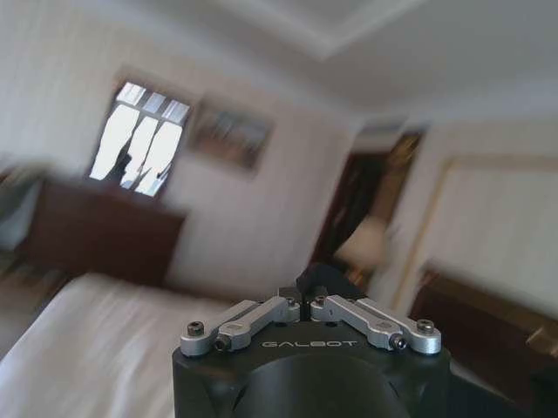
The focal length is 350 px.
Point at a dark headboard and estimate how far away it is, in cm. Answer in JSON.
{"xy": [502, 340], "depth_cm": 175.6}
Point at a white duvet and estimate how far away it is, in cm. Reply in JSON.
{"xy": [91, 359], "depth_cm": 104.8}
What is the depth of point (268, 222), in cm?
369.3
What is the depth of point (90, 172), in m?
3.000
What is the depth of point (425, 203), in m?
2.576
